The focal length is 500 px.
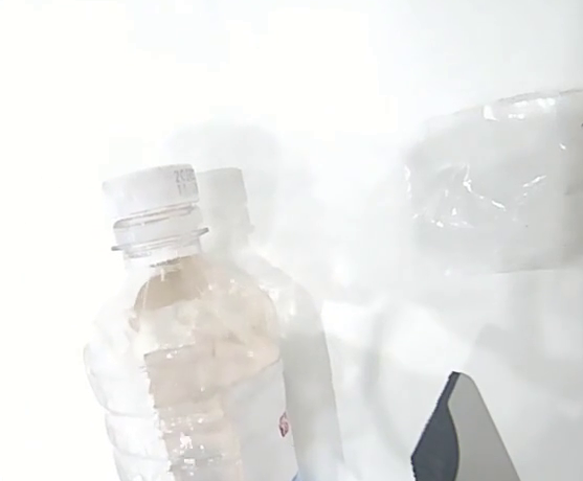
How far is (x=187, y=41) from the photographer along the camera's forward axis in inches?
7.30

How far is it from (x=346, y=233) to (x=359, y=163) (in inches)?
0.93

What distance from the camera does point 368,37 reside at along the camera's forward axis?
177 mm

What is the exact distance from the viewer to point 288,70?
0.594 feet

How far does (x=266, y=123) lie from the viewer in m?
0.18

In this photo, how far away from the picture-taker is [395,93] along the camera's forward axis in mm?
178

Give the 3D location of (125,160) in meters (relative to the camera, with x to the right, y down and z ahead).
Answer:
(-0.065, -0.032, 0.199)

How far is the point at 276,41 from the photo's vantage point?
18.0 centimetres

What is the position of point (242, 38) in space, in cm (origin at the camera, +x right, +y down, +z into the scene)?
(-1.7, -6.6, 18.2)

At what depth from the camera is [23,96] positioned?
0.20 meters

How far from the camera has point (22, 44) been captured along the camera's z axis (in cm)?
20.0

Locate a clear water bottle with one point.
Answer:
(211,465)
